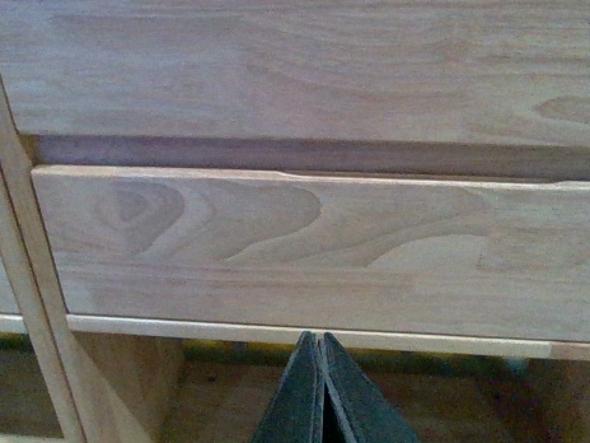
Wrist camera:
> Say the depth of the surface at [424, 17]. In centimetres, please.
30.5 centimetres
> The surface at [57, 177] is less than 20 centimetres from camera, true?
No
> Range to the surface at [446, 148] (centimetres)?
35.3 centimetres
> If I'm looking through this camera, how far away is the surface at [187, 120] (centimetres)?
34.7 centimetres
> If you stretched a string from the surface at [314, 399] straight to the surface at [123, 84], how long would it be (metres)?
0.308 metres
